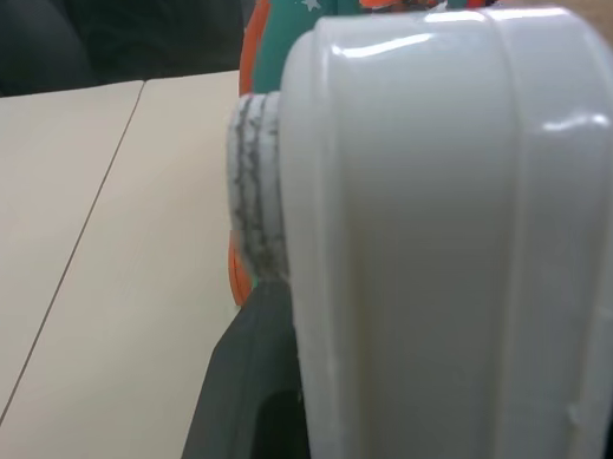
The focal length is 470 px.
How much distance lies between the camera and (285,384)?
63 millimetres

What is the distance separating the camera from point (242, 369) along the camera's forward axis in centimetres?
6.4

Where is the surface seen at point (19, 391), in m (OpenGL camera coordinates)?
(-0.205, -0.116, -0.346)

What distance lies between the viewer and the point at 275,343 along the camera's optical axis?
2.59 inches

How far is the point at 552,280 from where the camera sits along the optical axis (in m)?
0.06

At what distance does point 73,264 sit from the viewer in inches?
16.93

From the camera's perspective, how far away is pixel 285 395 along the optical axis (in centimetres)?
6.2

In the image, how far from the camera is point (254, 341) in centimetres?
6.7

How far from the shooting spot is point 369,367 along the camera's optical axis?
2.42 inches

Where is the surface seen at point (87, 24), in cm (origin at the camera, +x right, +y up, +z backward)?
(-40.8, 38.5, -87.3)
